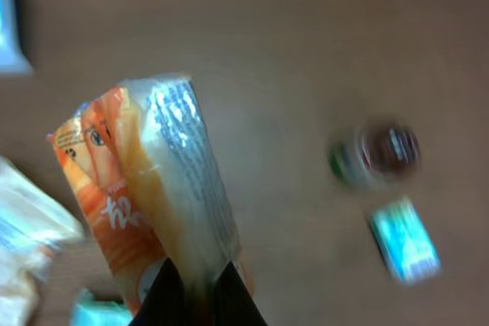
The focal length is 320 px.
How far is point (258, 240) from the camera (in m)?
0.395
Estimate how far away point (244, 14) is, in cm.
43.2
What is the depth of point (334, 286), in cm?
39.1
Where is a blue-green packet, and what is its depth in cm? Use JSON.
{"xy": [411, 257], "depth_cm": 36.9}
